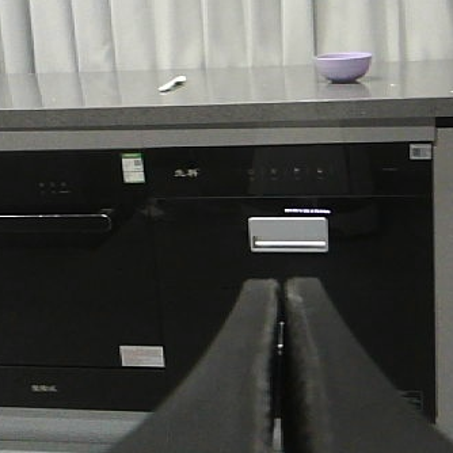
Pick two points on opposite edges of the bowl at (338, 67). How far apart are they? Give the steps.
Real size ≈ 11.7 cm
Opposite edges: (315, 67), (368, 67)
Size in the image = 368 - 315 = 53 px
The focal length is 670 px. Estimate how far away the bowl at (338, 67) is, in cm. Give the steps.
Distance from the camera = focal length × real size / size in the image = 670 × 11.7 / 53 = 147.9 cm
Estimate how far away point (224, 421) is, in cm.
7.3
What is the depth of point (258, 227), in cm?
139.3
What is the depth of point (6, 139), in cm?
141.1
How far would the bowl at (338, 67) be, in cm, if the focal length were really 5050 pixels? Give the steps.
Distance from the camera = focal length × real size / size in the image = 5050 × 11.7 / 53 = 1114.8 cm
